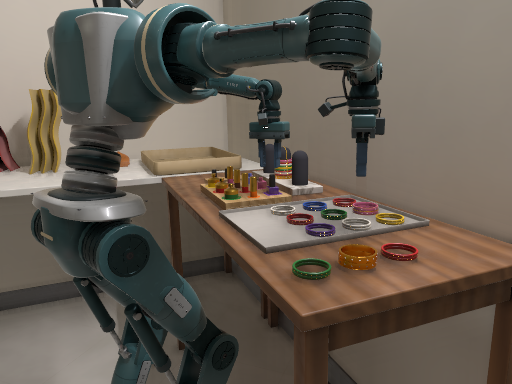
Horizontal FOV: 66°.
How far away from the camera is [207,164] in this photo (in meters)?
1.759

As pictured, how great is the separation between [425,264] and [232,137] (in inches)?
70.95

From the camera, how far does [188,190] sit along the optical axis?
1.384 metres

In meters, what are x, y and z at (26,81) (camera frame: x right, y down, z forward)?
(-1.170, -0.563, 2.022)

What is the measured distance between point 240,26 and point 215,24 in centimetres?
7.3

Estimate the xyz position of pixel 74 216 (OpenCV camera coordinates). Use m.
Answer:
(-0.343, 0.046, 0.750)

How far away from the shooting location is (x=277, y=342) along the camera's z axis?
1.820m

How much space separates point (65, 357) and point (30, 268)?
68.0cm

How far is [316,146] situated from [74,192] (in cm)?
90.9

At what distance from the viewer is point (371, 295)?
1.965ft

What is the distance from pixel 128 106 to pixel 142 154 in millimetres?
1307

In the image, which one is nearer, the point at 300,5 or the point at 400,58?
the point at 400,58

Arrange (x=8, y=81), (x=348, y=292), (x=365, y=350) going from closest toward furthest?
(x=348, y=292)
(x=365, y=350)
(x=8, y=81)

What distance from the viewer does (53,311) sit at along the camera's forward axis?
214.7 cm

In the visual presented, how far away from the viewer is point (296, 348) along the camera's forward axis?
609mm

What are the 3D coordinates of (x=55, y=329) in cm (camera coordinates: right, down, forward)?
(-99.6, 68.3, 197.0)

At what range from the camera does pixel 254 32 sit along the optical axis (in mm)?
605

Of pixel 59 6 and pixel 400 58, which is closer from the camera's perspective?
pixel 400 58

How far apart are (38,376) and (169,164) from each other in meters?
1.019

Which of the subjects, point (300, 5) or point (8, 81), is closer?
point (300, 5)

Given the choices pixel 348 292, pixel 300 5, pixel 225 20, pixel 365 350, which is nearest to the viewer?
pixel 348 292

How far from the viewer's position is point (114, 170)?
853 mm

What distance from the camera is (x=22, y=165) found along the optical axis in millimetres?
2086
